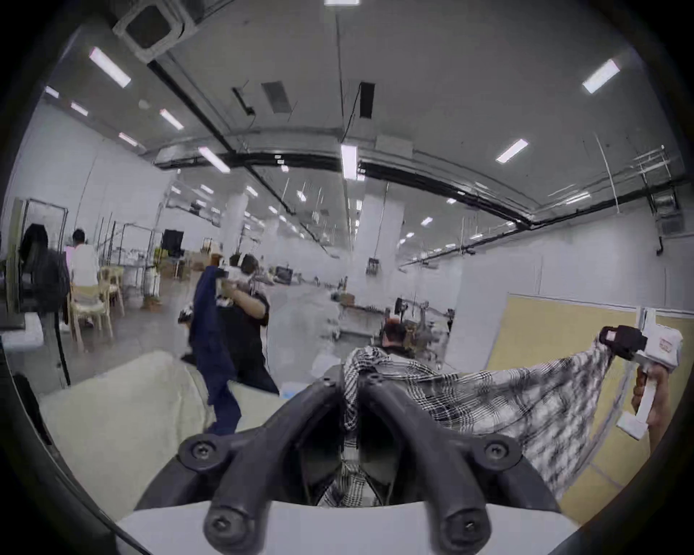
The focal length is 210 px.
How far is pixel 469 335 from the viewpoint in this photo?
1776 mm

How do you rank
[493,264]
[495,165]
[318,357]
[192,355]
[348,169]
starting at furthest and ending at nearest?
1. [495,165]
2. [348,169]
3. [318,357]
4. [493,264]
5. [192,355]

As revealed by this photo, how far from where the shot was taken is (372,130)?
4.58 meters

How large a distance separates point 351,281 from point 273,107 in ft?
16.65

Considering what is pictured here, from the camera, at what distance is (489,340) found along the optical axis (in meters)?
1.50

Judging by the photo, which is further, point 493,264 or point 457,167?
point 457,167

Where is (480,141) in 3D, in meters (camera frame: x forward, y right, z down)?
(3.719, 3.388, -3.481)

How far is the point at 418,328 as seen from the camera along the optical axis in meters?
4.08

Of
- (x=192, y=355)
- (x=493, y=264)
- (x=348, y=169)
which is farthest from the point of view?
(x=348, y=169)

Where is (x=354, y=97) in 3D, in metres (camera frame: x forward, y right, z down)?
(3.483, 0.159, -4.119)

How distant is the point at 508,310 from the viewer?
1.09m

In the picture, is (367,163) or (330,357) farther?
(367,163)

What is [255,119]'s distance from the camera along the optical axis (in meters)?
4.41

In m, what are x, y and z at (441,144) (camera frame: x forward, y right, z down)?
(4.378, 2.543, -3.606)

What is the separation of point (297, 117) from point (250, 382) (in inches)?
237.37

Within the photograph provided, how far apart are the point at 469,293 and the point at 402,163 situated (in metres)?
3.52

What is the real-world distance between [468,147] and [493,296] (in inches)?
190.19

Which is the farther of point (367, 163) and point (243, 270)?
point (367, 163)

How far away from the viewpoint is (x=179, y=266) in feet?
19.05

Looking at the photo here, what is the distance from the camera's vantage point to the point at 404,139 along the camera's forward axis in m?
4.63

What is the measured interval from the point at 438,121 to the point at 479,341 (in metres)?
4.86

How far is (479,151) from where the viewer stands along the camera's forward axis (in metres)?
4.08

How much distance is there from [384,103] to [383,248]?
349.8 cm
